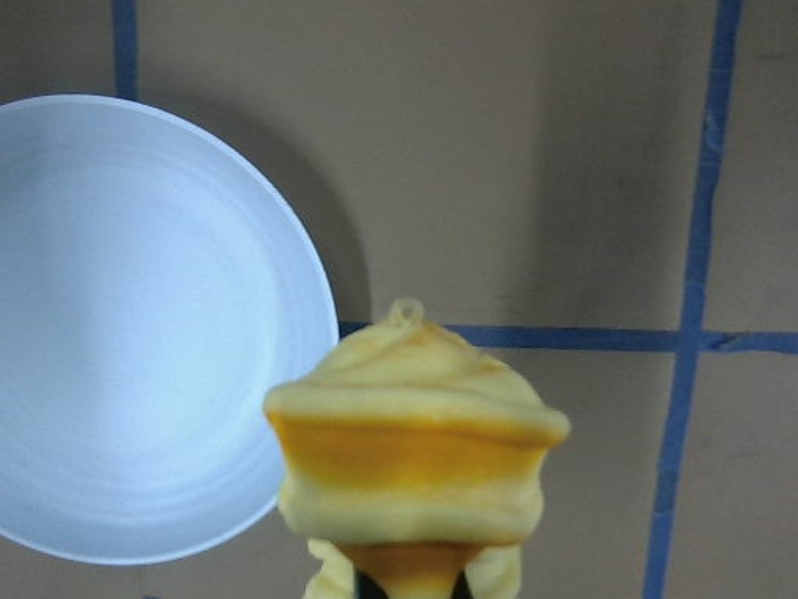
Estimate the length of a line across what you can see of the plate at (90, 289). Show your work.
Actual size: about 19.9 cm
Edge pixels: (7, 535), (168, 113)
Apparent size = sqrt((168 - 7)^2 + (535 - 113)^2) = 452 px
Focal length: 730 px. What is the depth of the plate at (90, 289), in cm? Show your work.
Distance = focal length * actual size / apparent size = 730 * 19.9 / 452 = 32.1 cm
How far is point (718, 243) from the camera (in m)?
0.31
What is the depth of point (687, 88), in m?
0.30
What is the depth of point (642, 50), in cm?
29.5
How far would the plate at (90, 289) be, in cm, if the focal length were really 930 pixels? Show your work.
Distance = focal length * actual size / apparent size = 930 * 19.9 / 452 = 40.9 cm
